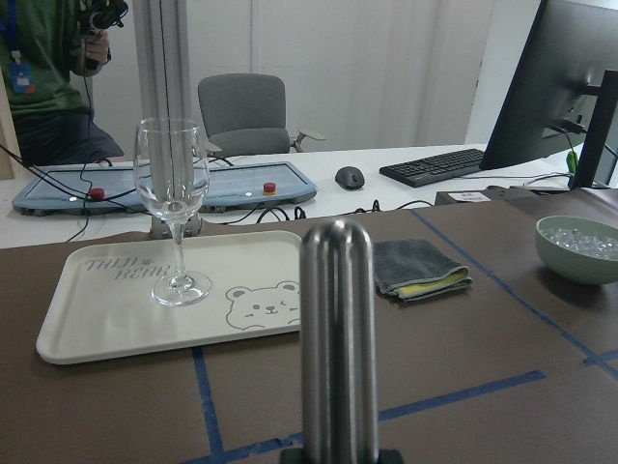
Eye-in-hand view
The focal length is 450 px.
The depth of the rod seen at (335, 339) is eleven centimetres.
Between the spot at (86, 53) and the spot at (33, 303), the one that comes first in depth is the spot at (33, 303).
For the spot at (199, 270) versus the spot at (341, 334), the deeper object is the spot at (199, 270).
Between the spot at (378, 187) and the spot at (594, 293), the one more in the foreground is the spot at (594, 293).
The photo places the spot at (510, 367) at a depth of forty-five centimetres.
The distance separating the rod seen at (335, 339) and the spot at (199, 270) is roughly forty-nine centimetres.
